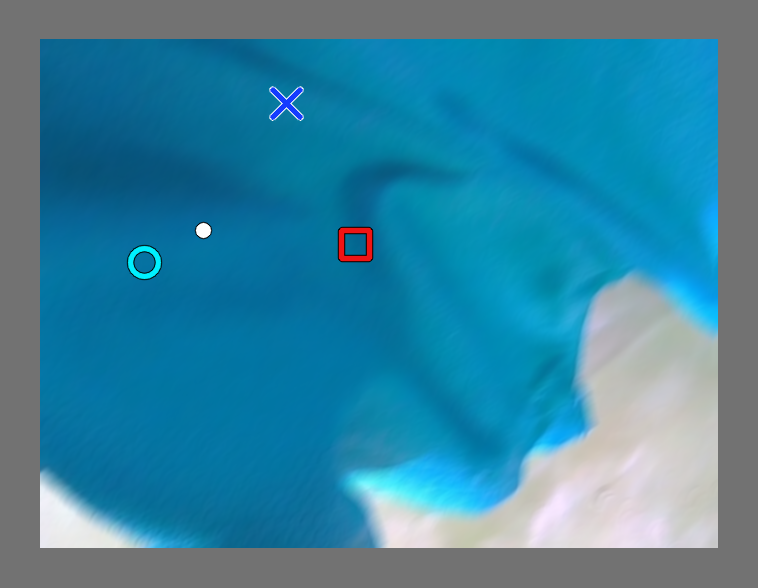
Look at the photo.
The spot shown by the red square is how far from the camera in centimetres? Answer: roughly 13.0 centimetres
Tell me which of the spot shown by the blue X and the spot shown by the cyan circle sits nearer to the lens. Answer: the spot shown by the cyan circle
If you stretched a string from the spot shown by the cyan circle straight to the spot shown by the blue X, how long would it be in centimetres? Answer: roughly 4.2 centimetres
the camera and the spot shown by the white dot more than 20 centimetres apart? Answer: no
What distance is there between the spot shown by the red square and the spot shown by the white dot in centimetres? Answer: roughly 3.2 centimetres
